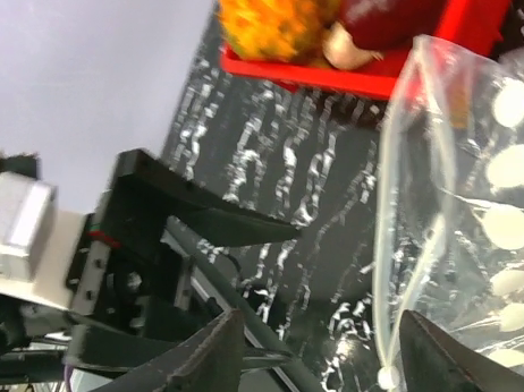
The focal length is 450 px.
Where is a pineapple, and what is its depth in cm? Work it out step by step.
Position in the image: (270, 20)
Edge pixels: (220, 22), (322, 22)
Size in pixels = 322 − 220 = 102 px
Physical size ≈ 9.4 cm
Depth = focal length × physical size / size in pixels = 450 × 9.4 / 102 = 41.5 cm
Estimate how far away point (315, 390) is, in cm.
44.1
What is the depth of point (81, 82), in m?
0.656
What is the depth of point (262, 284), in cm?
51.6
